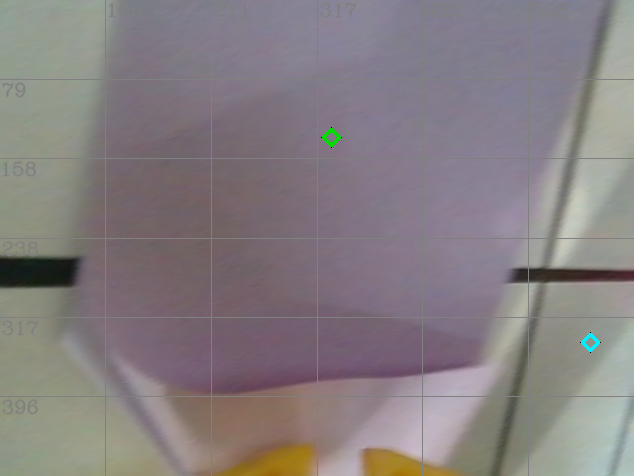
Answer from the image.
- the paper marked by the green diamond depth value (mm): 98
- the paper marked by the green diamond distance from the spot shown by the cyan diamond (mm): 137
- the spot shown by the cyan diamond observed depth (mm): 187
